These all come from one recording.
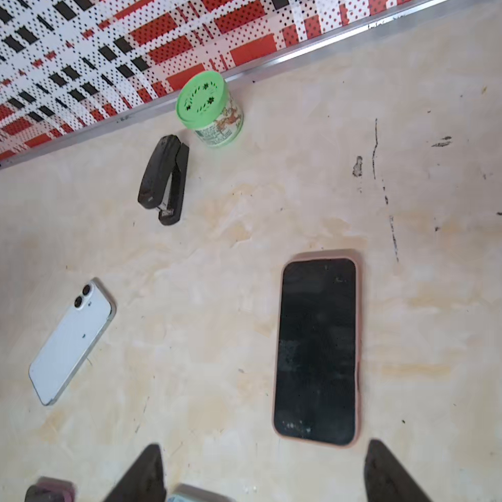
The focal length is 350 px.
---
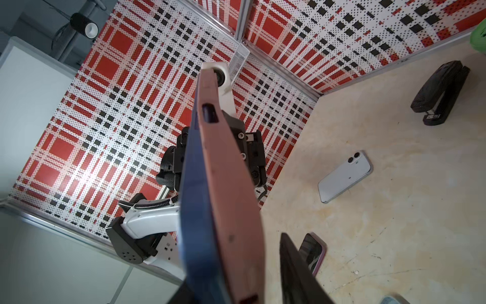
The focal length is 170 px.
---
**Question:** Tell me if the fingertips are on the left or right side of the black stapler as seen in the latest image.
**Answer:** Left.

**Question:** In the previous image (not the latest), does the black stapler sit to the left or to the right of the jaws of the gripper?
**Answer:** Left.

